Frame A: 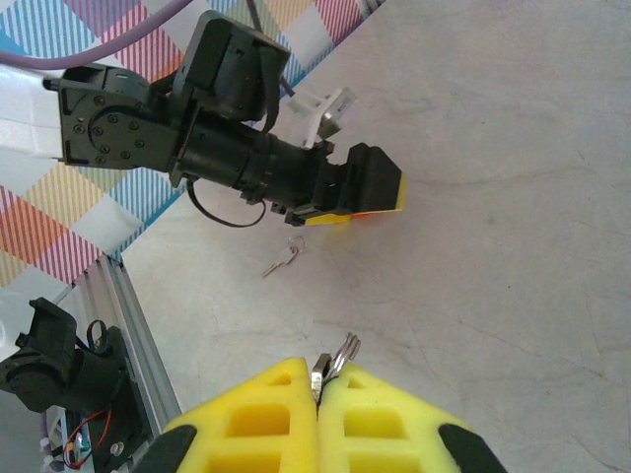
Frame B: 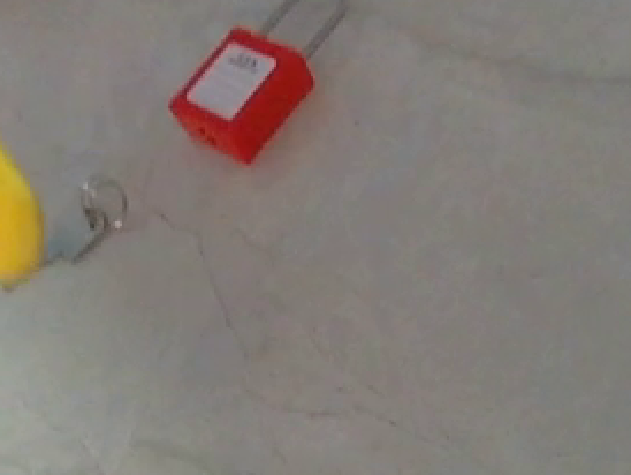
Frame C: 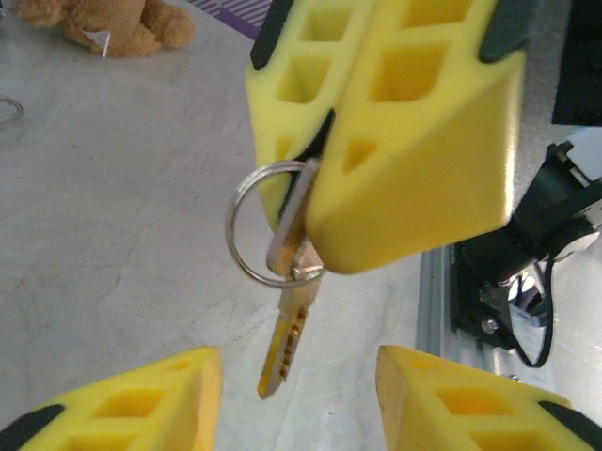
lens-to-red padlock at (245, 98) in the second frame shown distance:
354 mm
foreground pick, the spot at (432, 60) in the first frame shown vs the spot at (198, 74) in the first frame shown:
the spot at (198, 74) in the first frame shown
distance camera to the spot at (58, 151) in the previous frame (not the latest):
406 mm
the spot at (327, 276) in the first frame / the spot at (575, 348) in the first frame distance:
227 mm
